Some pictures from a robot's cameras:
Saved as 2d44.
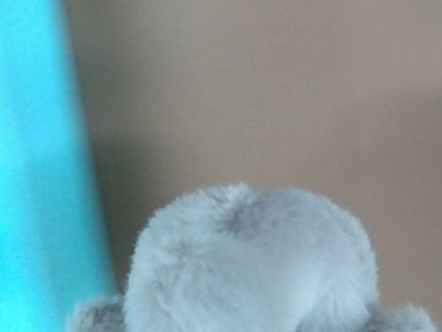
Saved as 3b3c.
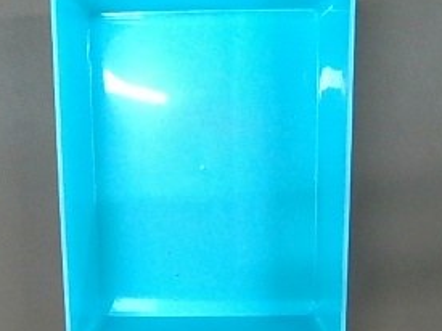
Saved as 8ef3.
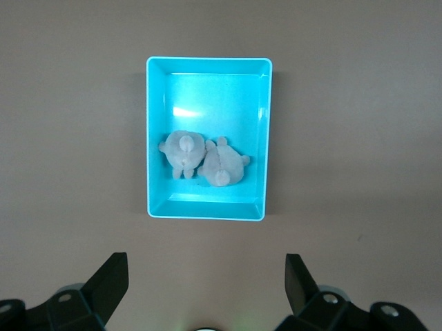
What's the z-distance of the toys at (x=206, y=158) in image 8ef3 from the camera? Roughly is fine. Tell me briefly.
Looks like 59 cm.

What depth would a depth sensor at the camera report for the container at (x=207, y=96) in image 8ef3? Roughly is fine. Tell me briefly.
62 cm, roughly.

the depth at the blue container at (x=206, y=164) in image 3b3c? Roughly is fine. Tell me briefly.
Approximately 62 cm.

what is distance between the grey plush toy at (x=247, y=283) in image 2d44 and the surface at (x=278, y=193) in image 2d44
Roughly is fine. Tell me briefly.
About 3 cm.

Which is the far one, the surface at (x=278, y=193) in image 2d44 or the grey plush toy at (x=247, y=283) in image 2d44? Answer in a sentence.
The surface at (x=278, y=193) in image 2d44 sits farther back.

